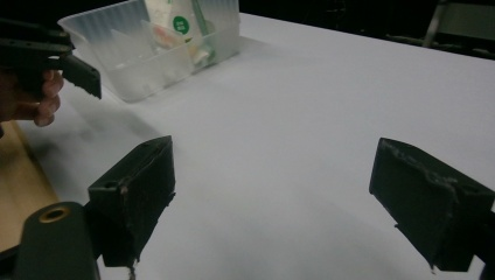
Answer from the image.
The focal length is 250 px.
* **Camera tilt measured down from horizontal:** 41°
